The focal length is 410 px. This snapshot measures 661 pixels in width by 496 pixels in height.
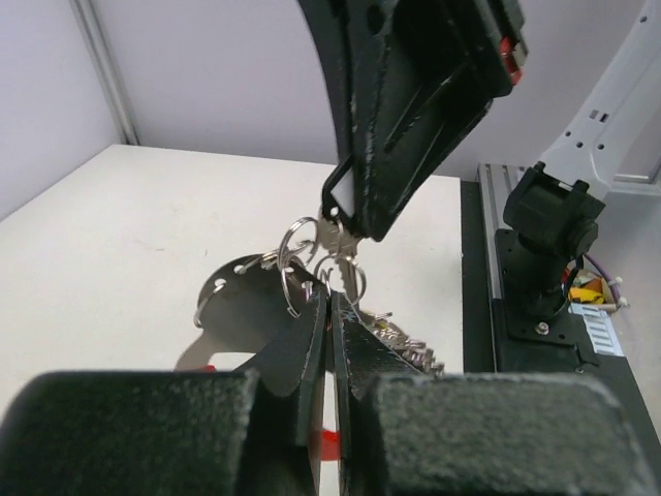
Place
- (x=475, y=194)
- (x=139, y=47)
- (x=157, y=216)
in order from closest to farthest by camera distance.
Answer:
1. (x=157, y=216)
2. (x=475, y=194)
3. (x=139, y=47)

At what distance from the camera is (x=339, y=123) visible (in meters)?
0.17

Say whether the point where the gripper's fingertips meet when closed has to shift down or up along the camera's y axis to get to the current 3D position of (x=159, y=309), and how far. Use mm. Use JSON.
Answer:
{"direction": "down", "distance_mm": 48}

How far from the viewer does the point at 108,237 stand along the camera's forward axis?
0.59m

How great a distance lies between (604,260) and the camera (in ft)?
1.76

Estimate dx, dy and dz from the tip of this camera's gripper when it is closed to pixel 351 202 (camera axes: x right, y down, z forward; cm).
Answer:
(0.9, -3.9, 1.7)

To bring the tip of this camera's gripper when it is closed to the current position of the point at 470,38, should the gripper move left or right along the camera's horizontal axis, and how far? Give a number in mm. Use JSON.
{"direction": "right", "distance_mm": 55}

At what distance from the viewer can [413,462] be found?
3.1 centimetres

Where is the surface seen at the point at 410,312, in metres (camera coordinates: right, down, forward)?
(0.091, 0.068, 0.476)

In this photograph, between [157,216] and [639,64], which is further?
[157,216]

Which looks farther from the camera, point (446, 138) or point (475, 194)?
point (475, 194)

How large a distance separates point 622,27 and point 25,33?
2.961 feet

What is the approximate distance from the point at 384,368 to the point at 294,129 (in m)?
0.76

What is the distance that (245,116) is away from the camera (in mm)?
791

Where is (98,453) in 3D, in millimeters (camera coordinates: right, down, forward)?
(-18, 15, 30)

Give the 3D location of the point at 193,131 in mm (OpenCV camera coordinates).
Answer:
(-289, -254, 838)

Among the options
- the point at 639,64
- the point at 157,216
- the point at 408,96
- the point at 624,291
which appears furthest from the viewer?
the point at 157,216

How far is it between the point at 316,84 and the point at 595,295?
1.804 feet

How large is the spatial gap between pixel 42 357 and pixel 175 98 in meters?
0.56

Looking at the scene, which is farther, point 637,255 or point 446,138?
point 637,255

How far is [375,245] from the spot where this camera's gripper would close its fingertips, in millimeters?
426

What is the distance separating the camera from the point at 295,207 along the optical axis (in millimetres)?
643

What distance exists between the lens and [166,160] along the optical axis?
30.24 inches

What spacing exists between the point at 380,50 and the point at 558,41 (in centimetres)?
61.5

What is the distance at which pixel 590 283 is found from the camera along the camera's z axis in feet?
1.66

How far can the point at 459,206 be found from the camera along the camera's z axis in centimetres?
64.4

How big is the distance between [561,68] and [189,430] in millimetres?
764
